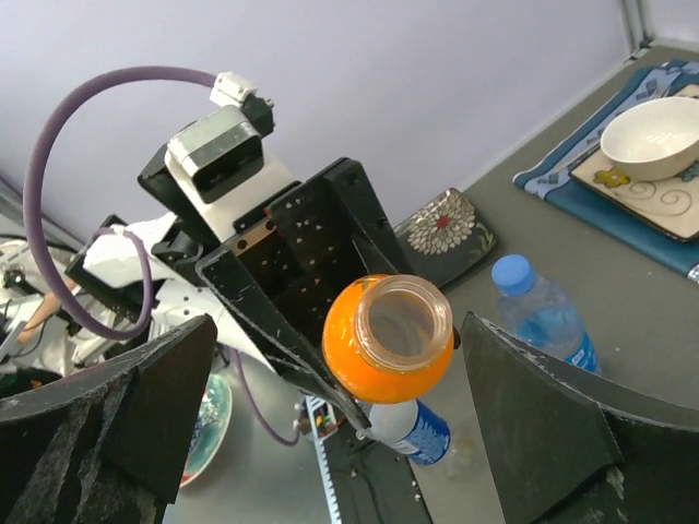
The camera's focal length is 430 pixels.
[request] Which is wider when you consider the real objects, the short orange bottle at x=389, y=324 or the blue cap at x=513, y=273?
[reply] short orange bottle
[request] If the large bottle at x=537, y=311 were picked up and set down at the short orange bottle at x=389, y=324, which way would it have moved across the image: left or right?
[reply] left
[request] Hey, how would you shift the short orange bottle at x=389, y=324 so it ends up where the blue cap at x=513, y=273 is? Use the camera's left/right, up/down and forward/back. Answer in centimetres.
[reply] 12.1 to the right, then 1.8 up, then 18.0 forward
[request] The large bottle at x=537, y=311 doesn't move, so does the short orange bottle at x=389, y=324 have to travel farther from the camera or closer to the camera to get to it?
[reply] farther
